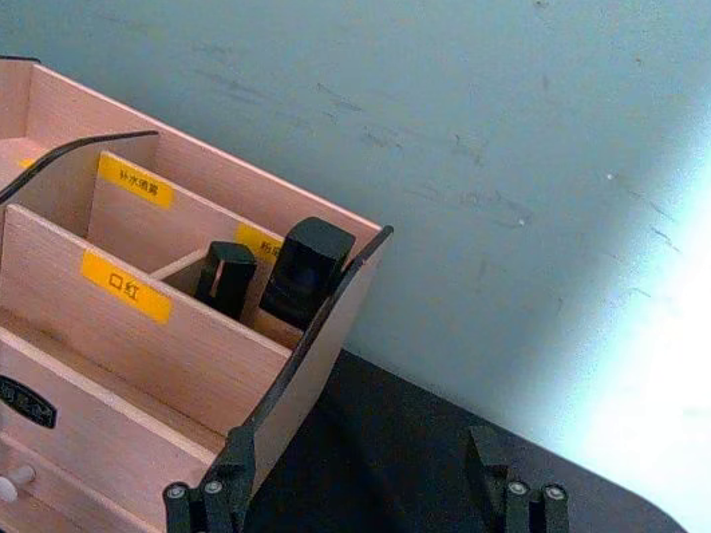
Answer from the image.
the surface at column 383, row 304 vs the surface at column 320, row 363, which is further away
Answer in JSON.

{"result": "surface at column 383, row 304"}

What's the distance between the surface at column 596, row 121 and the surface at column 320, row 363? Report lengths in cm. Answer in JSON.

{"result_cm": 24.1}

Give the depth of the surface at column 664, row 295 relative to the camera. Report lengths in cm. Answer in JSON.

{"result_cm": 38.1}

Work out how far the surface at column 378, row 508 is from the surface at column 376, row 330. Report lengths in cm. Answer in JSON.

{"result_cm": 16.8}

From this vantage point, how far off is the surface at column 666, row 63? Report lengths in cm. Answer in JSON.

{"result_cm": 33.3}

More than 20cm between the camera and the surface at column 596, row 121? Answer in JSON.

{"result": true}

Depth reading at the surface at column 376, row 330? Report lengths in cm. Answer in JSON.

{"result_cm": 44.7}

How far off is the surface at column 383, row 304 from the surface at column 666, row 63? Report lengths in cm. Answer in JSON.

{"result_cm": 25.3}

